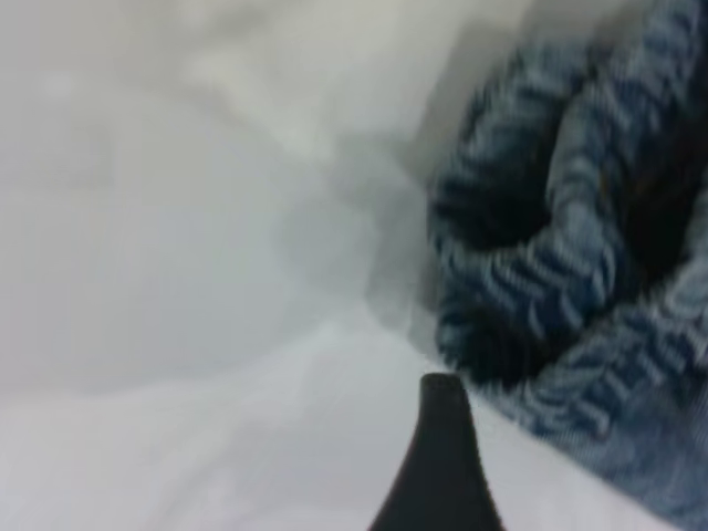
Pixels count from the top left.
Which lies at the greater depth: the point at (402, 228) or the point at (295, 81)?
The point at (402, 228) is the more distant one.

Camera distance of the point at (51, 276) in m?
Depth: 0.162 m.

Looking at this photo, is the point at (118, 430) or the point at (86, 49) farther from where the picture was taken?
That's the point at (118, 430).

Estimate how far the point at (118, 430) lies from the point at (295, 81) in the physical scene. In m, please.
roughly 0.102 m

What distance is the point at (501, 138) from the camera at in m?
Roughly 0.168 m from the viewpoint.

